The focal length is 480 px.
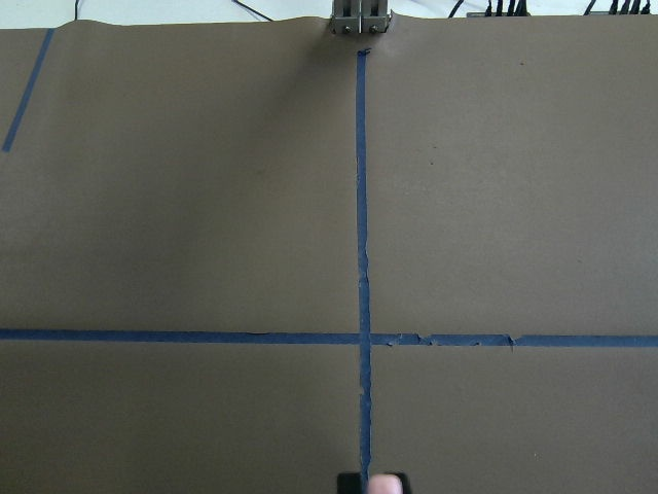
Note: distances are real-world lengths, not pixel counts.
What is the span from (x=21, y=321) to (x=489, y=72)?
1.815 feet

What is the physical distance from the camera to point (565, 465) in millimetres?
373

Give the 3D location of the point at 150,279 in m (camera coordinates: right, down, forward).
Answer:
(-0.172, 0.032, 0.455)

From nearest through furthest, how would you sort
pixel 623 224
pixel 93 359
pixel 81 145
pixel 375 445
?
pixel 375 445 → pixel 93 359 → pixel 623 224 → pixel 81 145

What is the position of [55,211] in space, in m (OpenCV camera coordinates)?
(-0.285, -0.035, 0.492)

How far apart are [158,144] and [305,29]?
0.231 metres

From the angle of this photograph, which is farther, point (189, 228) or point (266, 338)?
point (189, 228)

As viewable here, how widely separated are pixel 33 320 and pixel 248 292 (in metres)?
0.202

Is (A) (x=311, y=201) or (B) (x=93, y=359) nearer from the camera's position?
(B) (x=93, y=359)

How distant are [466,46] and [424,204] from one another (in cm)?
22.4

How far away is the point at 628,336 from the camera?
41.3cm

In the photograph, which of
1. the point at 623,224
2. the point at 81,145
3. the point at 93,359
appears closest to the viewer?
the point at 93,359

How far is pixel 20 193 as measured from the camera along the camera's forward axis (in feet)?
1.652

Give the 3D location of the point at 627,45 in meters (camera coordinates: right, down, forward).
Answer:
(0.348, -0.234, 0.554)

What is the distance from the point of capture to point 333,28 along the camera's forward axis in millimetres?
572

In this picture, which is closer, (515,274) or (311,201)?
(515,274)

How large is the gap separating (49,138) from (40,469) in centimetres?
34.6

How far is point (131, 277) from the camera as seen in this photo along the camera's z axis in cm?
45.7

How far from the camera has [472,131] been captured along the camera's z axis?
512 mm

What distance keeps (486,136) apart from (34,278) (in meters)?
0.481

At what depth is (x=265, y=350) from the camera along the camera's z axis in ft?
1.383

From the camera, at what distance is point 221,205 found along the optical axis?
48.7 centimetres

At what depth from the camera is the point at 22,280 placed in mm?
461
